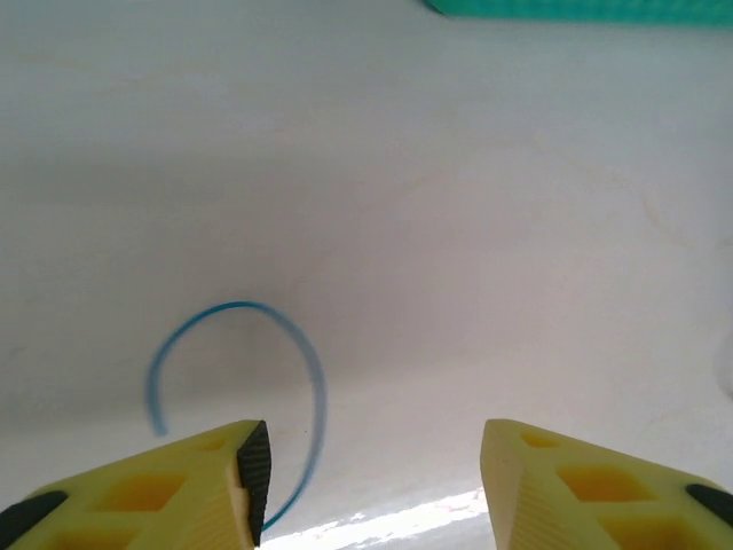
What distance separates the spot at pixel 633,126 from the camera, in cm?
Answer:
Looks like 20.7 cm.
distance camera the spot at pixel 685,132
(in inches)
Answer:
Depth: 8.4 in.
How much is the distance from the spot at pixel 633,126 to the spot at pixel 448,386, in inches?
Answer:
Estimated: 5.8 in.
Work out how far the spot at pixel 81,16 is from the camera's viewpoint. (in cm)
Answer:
Roughly 15.5 cm.
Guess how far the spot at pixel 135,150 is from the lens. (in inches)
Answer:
I'd say 6.1 in.
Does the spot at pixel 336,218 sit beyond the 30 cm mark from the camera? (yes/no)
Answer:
No
